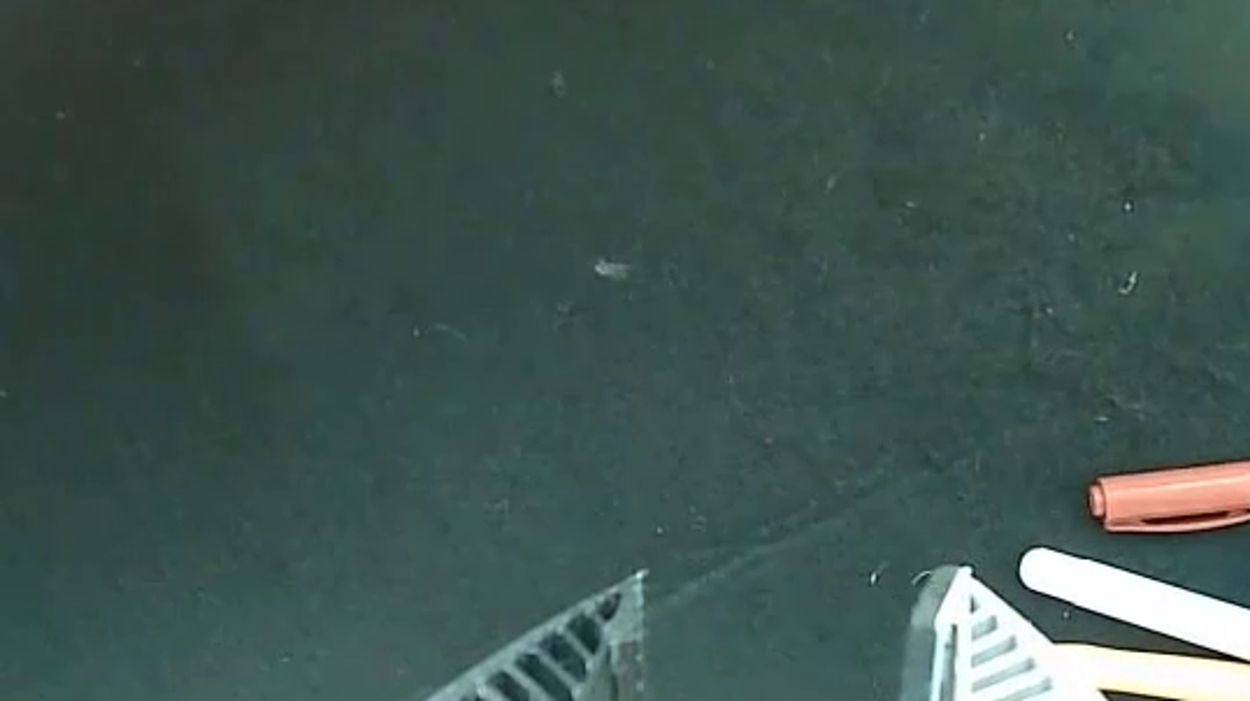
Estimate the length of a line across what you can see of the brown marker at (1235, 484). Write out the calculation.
Actual size ≈ 1.7 cm
Edge pixels: (1233, 463), (1240, 523)
Apparent size = sqrt((1240 - 1233)^2 + (523 - 463)^2) = 60 px
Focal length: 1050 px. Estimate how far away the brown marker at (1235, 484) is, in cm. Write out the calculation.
Depth = focal length * actual size / apparent size = 1050 * 1.7 / 60 = 29.8 cm
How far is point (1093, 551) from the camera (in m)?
0.291
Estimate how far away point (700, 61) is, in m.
0.318
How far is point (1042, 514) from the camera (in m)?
0.293
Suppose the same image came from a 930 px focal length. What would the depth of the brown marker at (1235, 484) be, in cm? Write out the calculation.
Depth = focal length * actual size / apparent size = 930 * 1.7 / 60 = 26.4 cm
